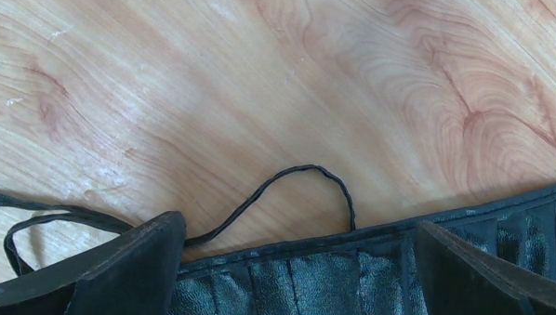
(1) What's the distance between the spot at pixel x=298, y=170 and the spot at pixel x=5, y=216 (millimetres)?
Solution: 107 mm.
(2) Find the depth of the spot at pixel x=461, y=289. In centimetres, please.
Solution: 10.1 cm.
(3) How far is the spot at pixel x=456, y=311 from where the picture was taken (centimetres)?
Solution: 10.4 cm.
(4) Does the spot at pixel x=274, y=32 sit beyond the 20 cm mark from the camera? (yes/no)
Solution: No.
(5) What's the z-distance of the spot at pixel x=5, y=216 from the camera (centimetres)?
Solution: 14.6 cm.
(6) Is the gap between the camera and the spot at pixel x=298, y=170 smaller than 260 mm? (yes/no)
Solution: Yes.
